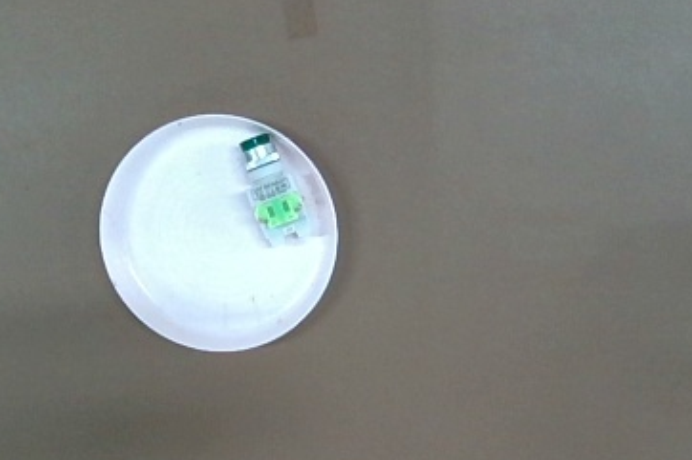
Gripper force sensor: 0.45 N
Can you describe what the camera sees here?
A pale dish sits on a plain brownish surface, left of the middle of the view. It holds a small device with a bright green part and a silver and dark green end. The rest of the surface is mostly empty, apart from a small brown strip near the top edge.

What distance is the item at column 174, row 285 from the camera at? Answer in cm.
Looks like 59.9 centimetres.

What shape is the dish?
Round

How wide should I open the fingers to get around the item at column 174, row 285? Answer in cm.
Maybe 18.6 centimetres.

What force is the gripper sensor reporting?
0.45 N

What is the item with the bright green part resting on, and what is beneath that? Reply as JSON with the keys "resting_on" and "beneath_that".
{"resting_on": "white plate", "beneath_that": "brown surface"}

